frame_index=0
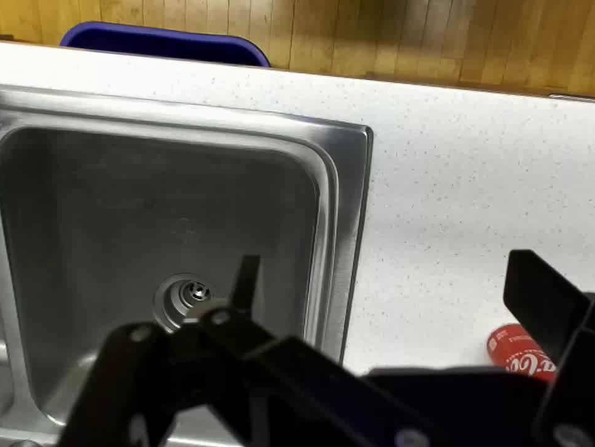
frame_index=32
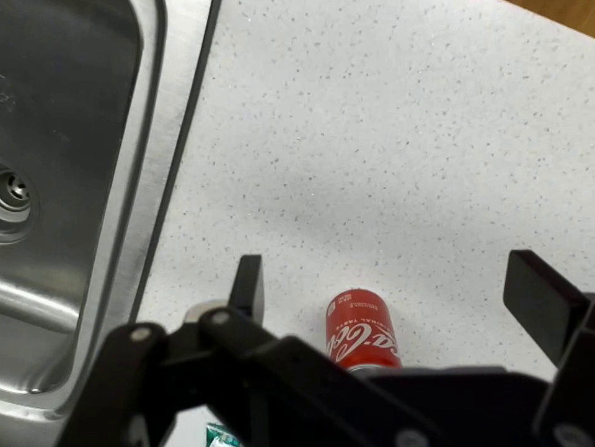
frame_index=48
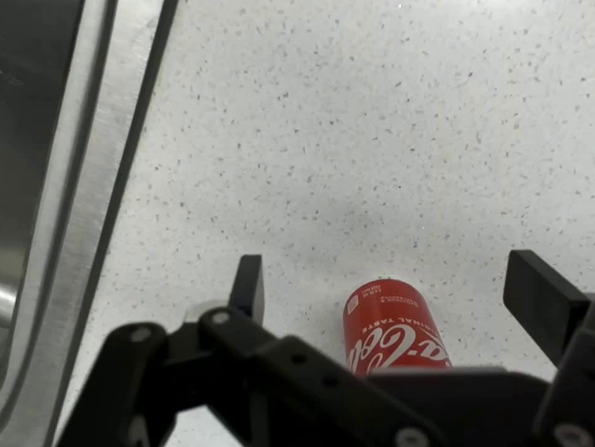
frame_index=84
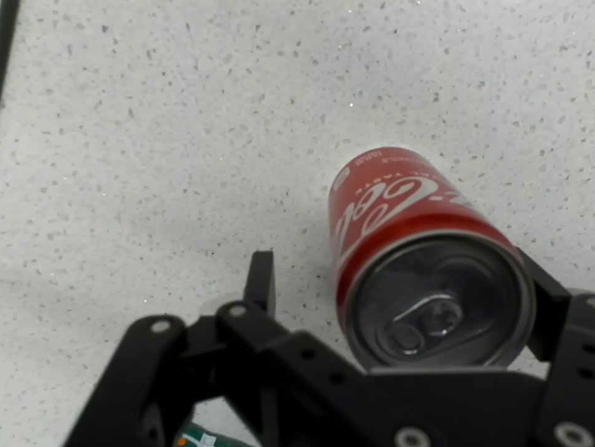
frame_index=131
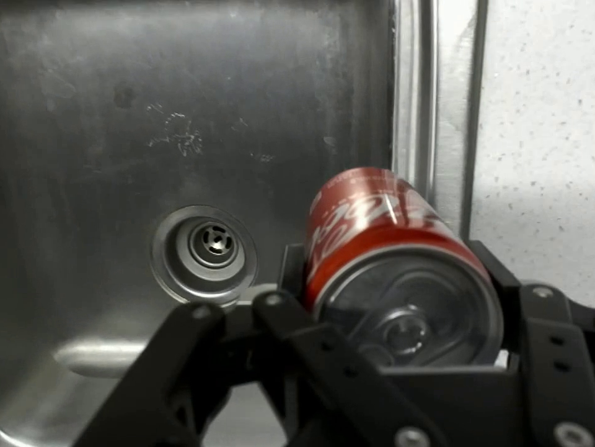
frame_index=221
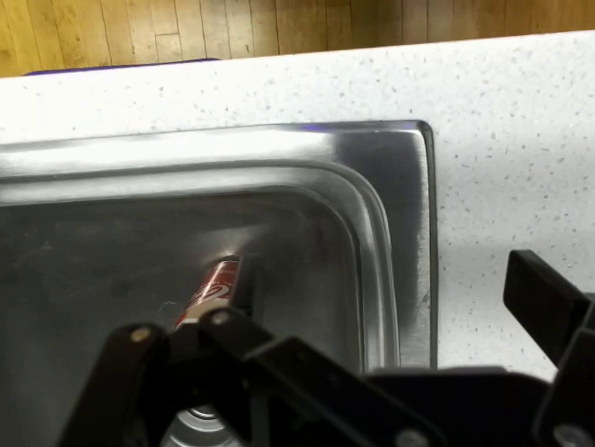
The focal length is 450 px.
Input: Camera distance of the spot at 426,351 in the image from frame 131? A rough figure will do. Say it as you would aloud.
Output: Five inches
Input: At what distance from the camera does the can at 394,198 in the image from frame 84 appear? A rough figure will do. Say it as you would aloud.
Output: Six inches
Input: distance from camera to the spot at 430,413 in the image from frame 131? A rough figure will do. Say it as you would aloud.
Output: Three inches
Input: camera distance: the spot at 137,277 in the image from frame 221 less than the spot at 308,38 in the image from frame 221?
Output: Yes
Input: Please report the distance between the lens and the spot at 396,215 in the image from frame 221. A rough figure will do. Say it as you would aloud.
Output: Eleven inches
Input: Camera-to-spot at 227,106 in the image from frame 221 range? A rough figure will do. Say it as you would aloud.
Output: Eleven inches
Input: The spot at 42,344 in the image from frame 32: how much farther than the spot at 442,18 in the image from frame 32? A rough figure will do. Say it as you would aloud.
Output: Eight inches
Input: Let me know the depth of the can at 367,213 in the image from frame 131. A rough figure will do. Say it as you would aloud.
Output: Six inches
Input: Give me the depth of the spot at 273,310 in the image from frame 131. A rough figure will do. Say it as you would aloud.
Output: Five inches
